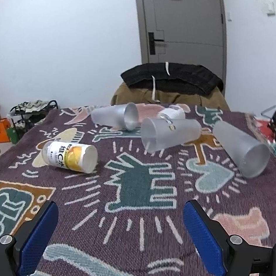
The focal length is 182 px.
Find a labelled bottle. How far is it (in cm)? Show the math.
Position in the image: (71, 156)
Edge pixels: (68, 169), (71, 143)
Apparent span = √((71 − 68)² + (169 − 143)²) = 26 px
Actual span ≈ 5.9 cm
Distance from the camera = focal length × actual span ÷ apparent span = 182 × 5.9 ÷ 26 = 41.3 cm
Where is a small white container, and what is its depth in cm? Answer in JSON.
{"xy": [171, 113], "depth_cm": 49.9}
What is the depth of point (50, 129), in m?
0.636
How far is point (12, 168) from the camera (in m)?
0.447
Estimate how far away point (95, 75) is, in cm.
181.6
